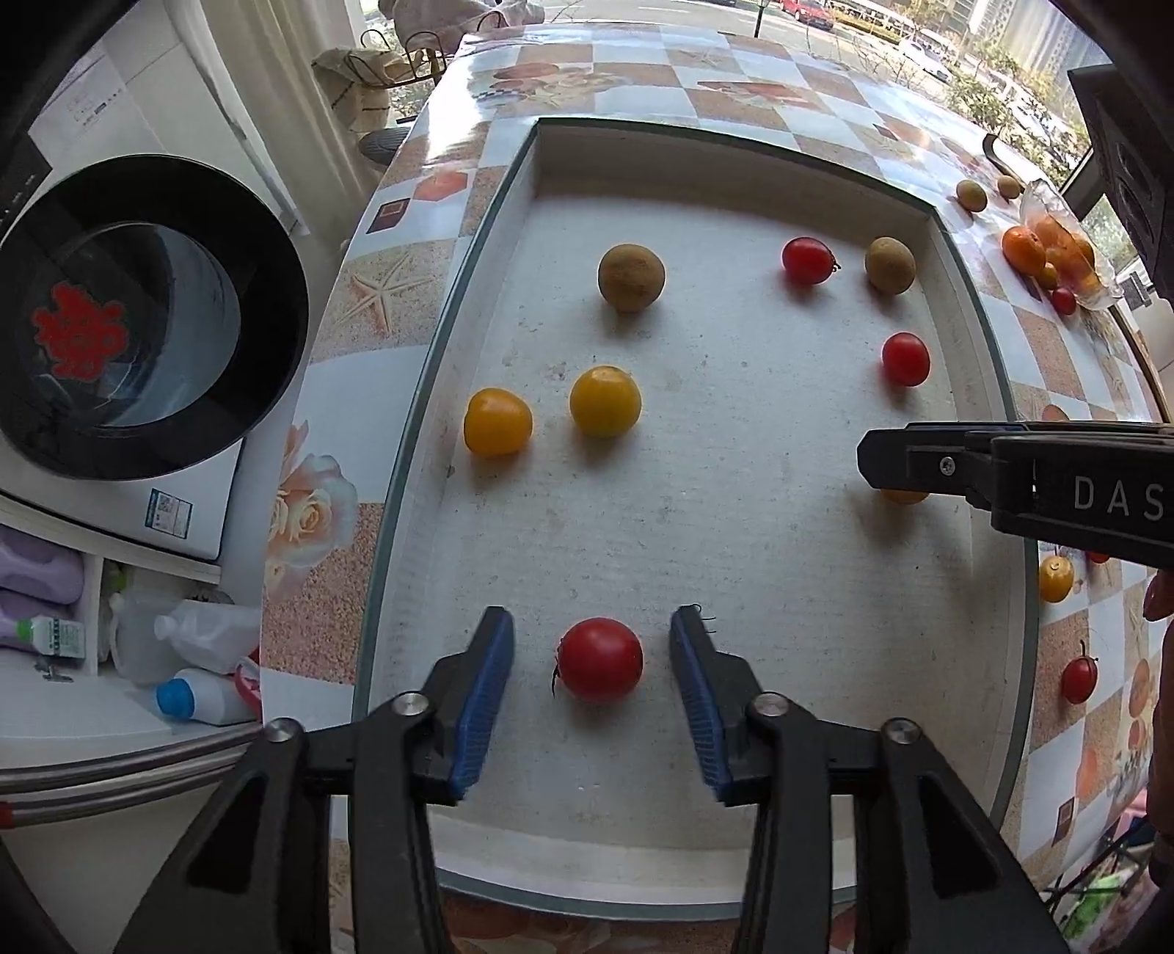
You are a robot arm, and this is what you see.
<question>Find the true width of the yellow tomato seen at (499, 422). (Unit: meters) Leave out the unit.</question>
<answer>0.021</answer>
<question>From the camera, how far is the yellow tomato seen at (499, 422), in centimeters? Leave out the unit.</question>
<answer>13.1</answer>
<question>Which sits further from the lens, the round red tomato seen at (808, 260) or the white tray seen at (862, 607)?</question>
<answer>round red tomato</answer>
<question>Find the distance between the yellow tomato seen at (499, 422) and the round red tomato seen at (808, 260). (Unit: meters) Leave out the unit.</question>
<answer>0.138</answer>
